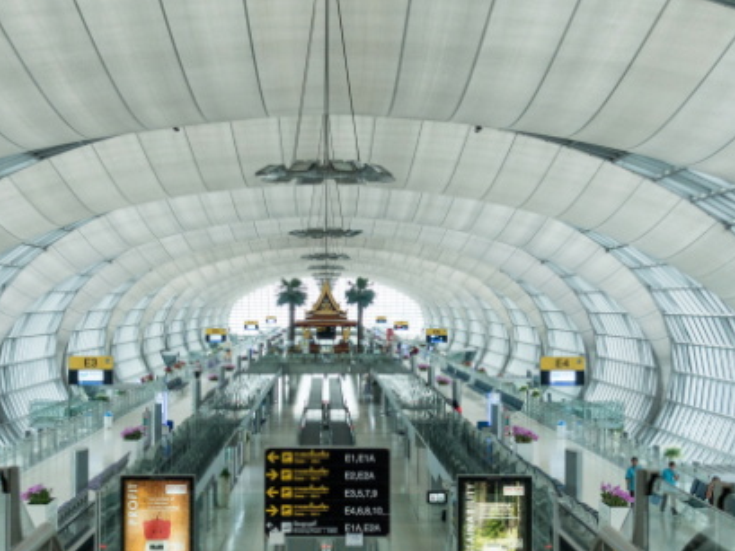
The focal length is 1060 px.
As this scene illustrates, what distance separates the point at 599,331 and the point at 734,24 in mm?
49778

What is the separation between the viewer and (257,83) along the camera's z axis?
27.3 meters

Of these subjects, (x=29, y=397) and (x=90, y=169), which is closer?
(x=90, y=169)

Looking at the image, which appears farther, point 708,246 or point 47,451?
point 708,246

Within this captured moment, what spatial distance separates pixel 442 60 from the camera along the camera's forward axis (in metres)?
26.4

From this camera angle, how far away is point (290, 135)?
38155 mm

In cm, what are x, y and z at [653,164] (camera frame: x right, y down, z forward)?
(1013, -394, 3822)

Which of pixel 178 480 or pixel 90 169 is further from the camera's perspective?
pixel 90 169

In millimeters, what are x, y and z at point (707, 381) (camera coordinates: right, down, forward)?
(18105, 5690, 57164)

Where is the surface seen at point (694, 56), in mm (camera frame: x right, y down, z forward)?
(7665, -5138, 25379)

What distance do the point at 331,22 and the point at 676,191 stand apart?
2013 centimetres

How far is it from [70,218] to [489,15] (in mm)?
23355

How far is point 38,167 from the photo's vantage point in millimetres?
38558

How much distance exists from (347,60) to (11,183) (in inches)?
698

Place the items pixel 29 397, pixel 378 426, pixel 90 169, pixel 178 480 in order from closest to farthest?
pixel 178 480 → pixel 90 169 → pixel 378 426 → pixel 29 397

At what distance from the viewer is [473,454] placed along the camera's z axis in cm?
2206

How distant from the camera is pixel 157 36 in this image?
24794 millimetres

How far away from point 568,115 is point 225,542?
14.2 meters

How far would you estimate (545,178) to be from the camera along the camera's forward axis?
40.0 metres

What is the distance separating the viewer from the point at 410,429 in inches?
1337

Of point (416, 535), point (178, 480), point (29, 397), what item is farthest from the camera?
point (29, 397)

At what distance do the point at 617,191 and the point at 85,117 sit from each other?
20999mm

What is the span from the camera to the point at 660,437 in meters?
59.4
